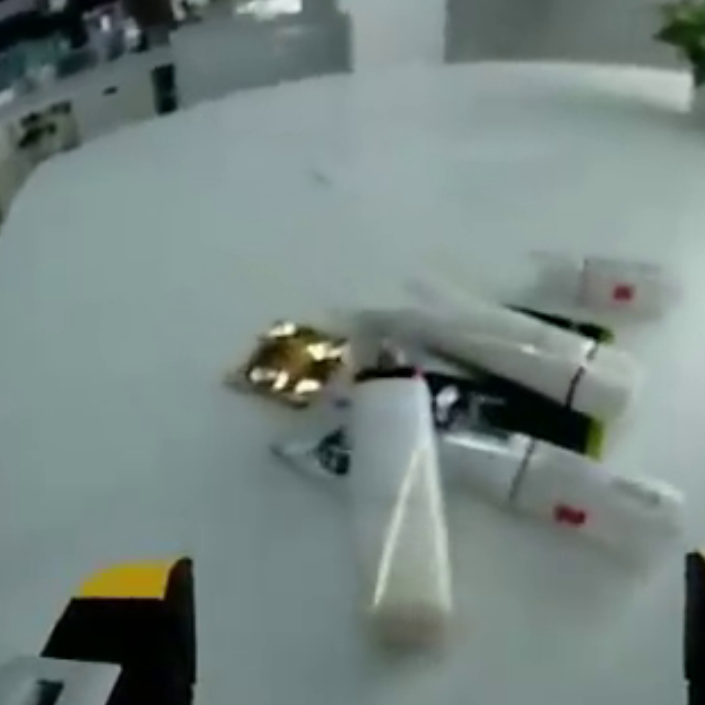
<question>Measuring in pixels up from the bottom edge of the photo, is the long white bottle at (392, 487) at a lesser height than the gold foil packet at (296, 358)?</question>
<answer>Yes</answer>
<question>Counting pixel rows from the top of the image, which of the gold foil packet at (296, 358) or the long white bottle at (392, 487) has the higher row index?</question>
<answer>The long white bottle</answer>
